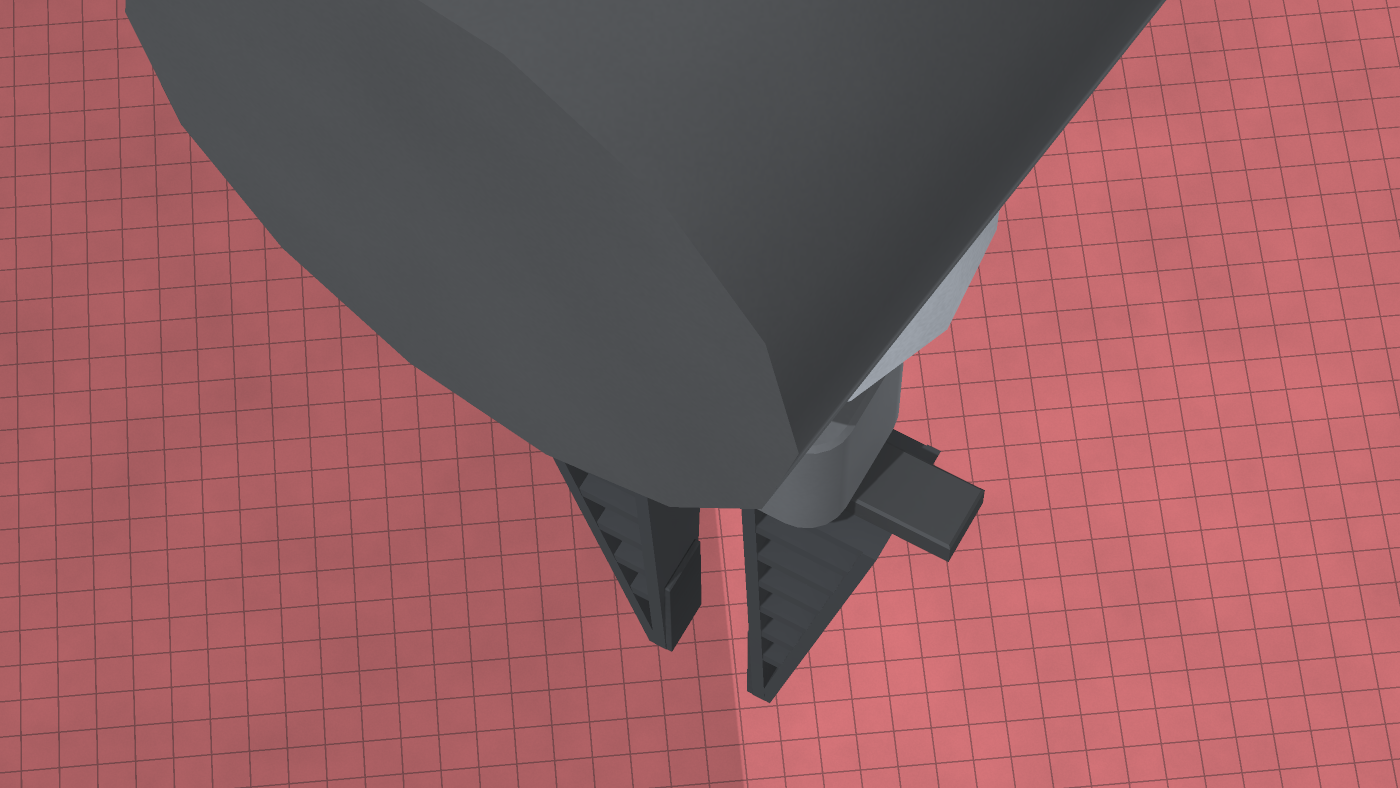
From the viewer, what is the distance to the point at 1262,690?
1805mm

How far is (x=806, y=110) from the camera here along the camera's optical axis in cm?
41.8

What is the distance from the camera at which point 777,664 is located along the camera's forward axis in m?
0.67

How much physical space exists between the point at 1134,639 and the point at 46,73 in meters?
0.67

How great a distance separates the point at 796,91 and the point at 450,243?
0.06 m

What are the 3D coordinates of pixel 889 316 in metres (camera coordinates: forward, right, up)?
(0.443, 0.024, 0.010)

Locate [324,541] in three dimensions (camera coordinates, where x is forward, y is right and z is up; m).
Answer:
(1.840, -0.195, -0.076)

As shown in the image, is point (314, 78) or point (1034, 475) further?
point (1034, 475)

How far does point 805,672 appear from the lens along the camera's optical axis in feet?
5.93

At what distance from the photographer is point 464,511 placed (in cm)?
184.8

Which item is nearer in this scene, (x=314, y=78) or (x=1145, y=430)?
(x=314, y=78)

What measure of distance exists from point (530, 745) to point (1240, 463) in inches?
15.77

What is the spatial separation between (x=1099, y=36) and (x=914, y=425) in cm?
141.5

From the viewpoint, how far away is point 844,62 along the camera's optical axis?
0.42 meters

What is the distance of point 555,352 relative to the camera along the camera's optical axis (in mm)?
465

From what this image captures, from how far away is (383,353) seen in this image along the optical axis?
1887 mm

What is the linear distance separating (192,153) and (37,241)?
0.10m

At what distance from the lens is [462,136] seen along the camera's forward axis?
0.43 m

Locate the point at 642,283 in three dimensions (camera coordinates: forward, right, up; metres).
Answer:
(0.428, -0.007, 0.013)

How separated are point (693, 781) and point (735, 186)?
4.552 feet

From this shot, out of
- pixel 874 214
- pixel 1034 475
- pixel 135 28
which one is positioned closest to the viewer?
pixel 874 214

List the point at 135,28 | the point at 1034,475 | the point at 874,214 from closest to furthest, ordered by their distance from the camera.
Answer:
the point at 874,214 < the point at 135,28 < the point at 1034,475

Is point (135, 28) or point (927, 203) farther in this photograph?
point (135, 28)
